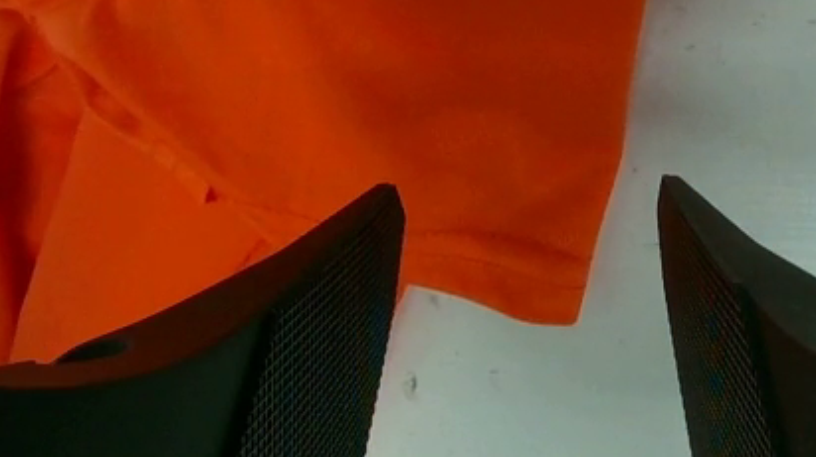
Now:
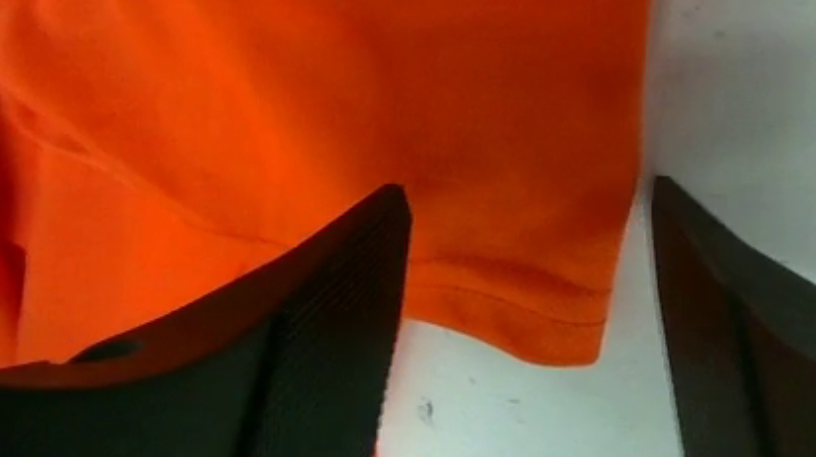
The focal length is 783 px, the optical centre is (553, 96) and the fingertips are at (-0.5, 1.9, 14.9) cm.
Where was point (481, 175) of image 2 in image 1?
[491, 159]
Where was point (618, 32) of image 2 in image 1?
[612, 43]
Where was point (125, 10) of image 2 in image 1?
[196, 7]
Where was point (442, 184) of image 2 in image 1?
[454, 165]
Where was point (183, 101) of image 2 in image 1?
[230, 92]
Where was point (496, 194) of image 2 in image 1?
[500, 174]
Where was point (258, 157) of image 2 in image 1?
[293, 142]
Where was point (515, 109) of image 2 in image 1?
[525, 103]
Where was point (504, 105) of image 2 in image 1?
[515, 100]
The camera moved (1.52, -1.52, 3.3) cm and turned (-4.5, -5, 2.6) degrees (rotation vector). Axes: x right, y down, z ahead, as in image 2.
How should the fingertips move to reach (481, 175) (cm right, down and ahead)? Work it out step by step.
In image 1: (491, 159)
Lens distortion: small
Corrected for the turn = (491, 159) rotated by (4.5, 5, -2.6) degrees = (561, 98)
Disparity in x = 561 - 481 = 80 px
Pixels from centre = 561 - 553 = 8 px
Depth = (focal length · move right - pixels from centre · move ahead) / disparity = (783 · 1.52 - 8 · 3.3) / 80 = (1190.16 - 26.4) / 80 = 1163.76 / 80 = 14.5 cm
Right of the camera = (x - centre x) · depth / focal length = (481 - 553) · 14.5 / 783 = -1.3 cm
Down from the camera = (y - centre y) · depth / focal length = (175 - 96) · 14.5 / 783 = 1.5 cm
From the fingertips = (right, down, depth) - fingertips = (-1.3, 1.5, 14.5) - (-0.5, 1.9, 14.9) = (-0.8, -0.4, -0.4) cm
Would the fingertips close on that exact spot? yes
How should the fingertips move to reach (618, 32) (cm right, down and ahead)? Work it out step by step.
In image 1: (612, 43)
Lens distortion: small
Corrected for the turn = (612, 43) rotated by (4.5, 5, -2.6) degrees = (678, -24)
Disparity in x = 678 - 618 = 60 px
Pixels from centre = 678 - 553 = 125 px
Depth = (focal length · move right - pixels from centre · move ahead) / disparity = (783 · 1.52 - 125 · 3.3) / 60 = (1190.16 - 412.5) / 60 = 777.66 / 60 = 13.0 cm
Right of the camera = (x - centre x) · depth / focal length = (618 - 553) · 13.0 / 783 = 1.1 cm
Down from the camera = (y - centre y) · depth / focal length = (32 - 96) · 13.0 / 783 = -1.1 cm
From the fingertips = (right, down, depth) - fingertips = (1.1, -1.1, 13.0) - (-0.5, 1.9, 14.9) = (1.6, -3.0, -1.9) cm
Would the fingertips close on that exact spot? no
